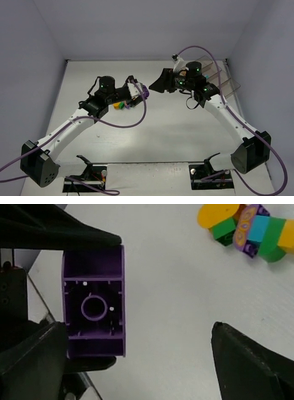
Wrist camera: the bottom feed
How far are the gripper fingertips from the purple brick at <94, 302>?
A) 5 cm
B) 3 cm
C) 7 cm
B
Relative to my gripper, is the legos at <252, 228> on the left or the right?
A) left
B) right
B
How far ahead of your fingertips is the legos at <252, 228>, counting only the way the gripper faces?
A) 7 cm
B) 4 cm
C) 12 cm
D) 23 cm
D
